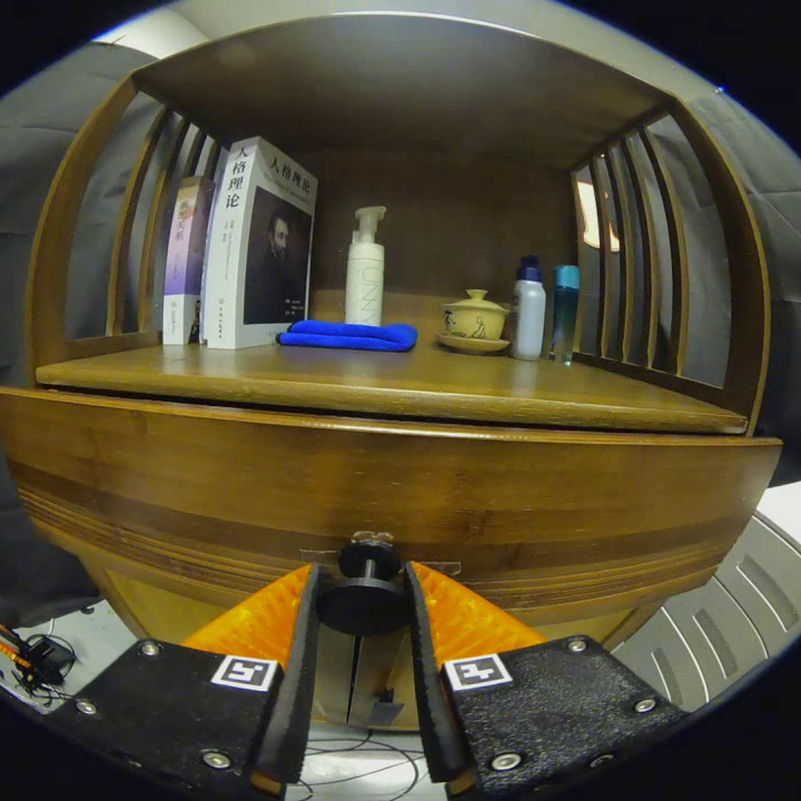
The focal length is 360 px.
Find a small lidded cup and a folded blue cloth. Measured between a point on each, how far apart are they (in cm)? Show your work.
Small lidded cup: at (473, 319), depth ≈ 37.3 cm
Folded blue cloth: at (349, 335), depth ≈ 36.6 cm
Offset in the image plane ≈ 13.6 cm
Depth offset = 37.3 - 36.6 = 0.7 cm
Distance = sqrt(offset in the image plane^2 + depth offset^2) = sqrt(13.6^2 + 0.7^2) = 13.6 cm
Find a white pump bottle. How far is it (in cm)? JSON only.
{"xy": [365, 270], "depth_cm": 38.6}
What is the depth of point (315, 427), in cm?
14.2
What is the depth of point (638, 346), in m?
0.302
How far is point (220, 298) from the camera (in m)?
0.309
